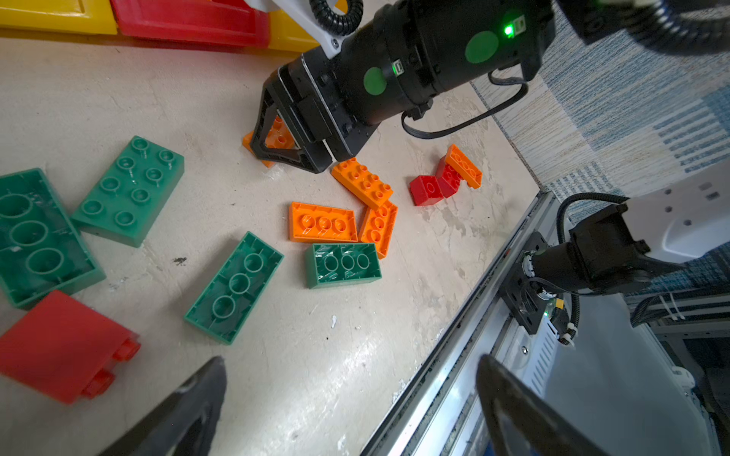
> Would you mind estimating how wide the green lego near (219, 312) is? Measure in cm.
3.2 centimeters
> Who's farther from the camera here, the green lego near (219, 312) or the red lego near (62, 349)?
the green lego
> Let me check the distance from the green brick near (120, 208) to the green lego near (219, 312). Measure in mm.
84 millimeters
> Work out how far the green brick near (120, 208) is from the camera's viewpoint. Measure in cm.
15.5 centimeters
